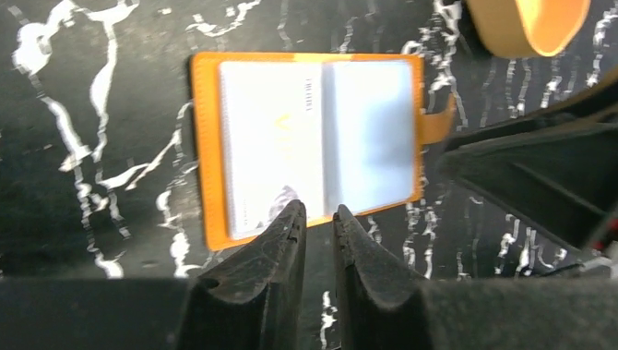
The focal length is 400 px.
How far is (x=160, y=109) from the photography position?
0.196 m

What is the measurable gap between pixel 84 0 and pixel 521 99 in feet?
1.130

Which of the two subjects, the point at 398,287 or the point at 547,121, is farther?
the point at 547,121

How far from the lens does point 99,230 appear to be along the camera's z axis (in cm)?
19.0

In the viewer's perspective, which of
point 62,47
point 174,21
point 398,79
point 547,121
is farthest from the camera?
point 398,79

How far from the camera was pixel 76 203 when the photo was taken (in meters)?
0.183

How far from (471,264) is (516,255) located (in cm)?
7.2

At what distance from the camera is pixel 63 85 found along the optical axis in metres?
0.173

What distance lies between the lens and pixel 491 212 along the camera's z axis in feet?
1.165

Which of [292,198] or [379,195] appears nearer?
[292,198]

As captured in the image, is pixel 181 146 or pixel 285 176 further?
pixel 285 176

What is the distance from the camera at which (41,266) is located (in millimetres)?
180

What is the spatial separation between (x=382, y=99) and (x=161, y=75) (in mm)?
133

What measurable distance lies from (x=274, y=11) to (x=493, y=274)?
310 mm

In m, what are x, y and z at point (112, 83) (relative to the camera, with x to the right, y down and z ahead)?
(-0.089, -0.042, 0.183)

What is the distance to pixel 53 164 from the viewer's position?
176 millimetres

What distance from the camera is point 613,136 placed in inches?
6.75

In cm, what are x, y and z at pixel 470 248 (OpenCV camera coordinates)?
(14.3, 6.5, 34.7)

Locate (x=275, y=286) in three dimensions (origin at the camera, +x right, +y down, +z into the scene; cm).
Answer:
(-0.6, 2.1, 7.7)

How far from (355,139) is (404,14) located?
9.7cm

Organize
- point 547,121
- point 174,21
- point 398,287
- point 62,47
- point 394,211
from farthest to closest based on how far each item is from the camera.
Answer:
1. point 394,211
2. point 547,121
3. point 174,21
4. point 62,47
5. point 398,287

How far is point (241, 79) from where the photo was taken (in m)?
0.205
